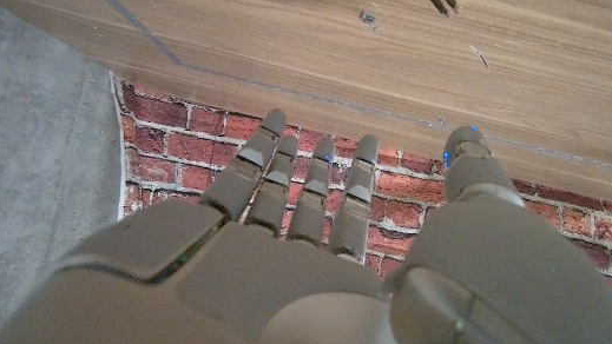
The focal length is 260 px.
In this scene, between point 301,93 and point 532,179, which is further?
point 532,179

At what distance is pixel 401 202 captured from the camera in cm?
66.2

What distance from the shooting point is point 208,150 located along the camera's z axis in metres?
0.716

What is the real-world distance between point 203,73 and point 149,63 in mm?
99

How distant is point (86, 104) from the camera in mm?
549

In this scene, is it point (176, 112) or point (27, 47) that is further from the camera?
point (176, 112)

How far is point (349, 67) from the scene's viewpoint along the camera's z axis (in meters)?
0.301

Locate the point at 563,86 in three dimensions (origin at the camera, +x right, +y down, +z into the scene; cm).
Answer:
(23.9, -7.3, 23.0)

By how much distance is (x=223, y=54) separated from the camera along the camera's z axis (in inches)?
14.14

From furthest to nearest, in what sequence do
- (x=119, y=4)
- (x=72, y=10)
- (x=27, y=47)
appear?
(x=27, y=47)
(x=72, y=10)
(x=119, y=4)

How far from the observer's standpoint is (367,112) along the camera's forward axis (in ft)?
1.444

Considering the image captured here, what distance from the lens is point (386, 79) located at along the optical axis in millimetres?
306

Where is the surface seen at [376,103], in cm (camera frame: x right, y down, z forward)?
(10.6, -9.4, 38.7)

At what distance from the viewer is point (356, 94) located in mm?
374

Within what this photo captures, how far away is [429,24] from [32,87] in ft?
1.923

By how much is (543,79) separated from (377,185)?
47.8 cm

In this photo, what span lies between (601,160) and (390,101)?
1.170 ft

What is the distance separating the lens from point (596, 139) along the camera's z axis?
0.319m

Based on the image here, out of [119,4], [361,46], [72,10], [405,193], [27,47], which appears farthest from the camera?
[405,193]

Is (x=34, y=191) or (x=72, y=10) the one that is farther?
(x=34, y=191)

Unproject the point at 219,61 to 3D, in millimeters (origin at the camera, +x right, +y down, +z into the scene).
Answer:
(-121, -144, 387)

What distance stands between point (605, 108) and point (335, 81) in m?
0.287

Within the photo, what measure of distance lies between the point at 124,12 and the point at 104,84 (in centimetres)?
34.3
